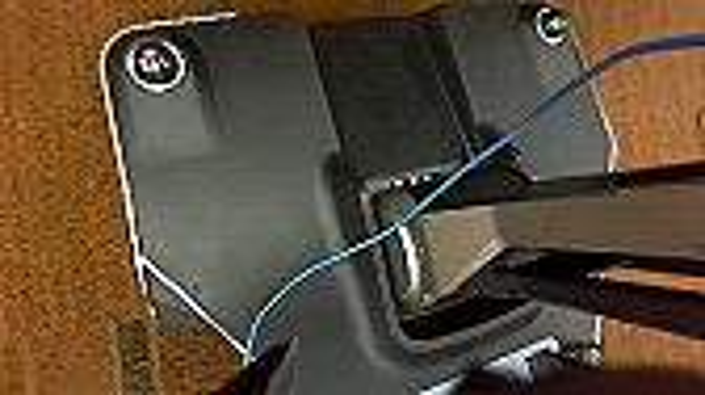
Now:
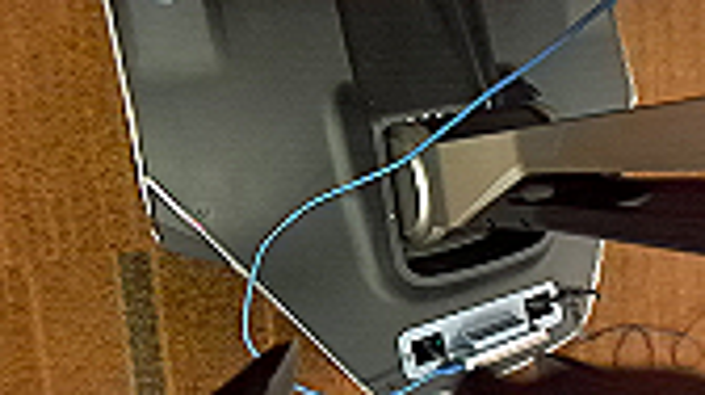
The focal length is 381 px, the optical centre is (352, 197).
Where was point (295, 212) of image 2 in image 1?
[288, 283]
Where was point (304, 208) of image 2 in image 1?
[296, 279]
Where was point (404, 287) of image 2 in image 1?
[402, 355]
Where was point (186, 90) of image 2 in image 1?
[181, 170]
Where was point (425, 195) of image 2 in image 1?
[414, 262]
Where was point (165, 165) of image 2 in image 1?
[161, 243]
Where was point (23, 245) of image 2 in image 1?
[21, 320]
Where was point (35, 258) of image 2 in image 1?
[32, 333]
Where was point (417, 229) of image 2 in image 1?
[409, 293]
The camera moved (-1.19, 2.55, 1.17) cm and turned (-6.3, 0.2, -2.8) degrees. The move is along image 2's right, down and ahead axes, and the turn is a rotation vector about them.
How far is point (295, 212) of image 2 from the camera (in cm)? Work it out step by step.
Same point in image 1: (288, 283)
Lens distortion: small
Without the rotation = (288, 283) rotated by (6.3, -0.2, 2.8) degrees = (285, 237)
Parallax in y = 237 − 212 = 25 px
Pixels from centre = 237 − 197 = 40 px
Depth = (focal length × move down − pixels from centre × move ahead) / parallax = (381 × 2.55 − 40 × 1.17) / 25 = (971.55 − 46.8) / 25 = 924.75 / 25 = 37.0 cm
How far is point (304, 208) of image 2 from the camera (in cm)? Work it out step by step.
Same point in image 1: (296, 279)
Lens distortion: small
Without the rotation = (296, 279) rotated by (6.3, -0.2, 2.8) degrees = (293, 233)
Parallax in y = 233 − 208 = 25 px
Pixels from centre = 233 − 197 = 36 px
Depth = (focal length × move down − pixels from centre × move ahead) / parallax = (381 × 2.55 − 36 × 1.17) / 25 = (971.55 − 42.12) / 25 = 929.43 / 25 = 37.2 cm
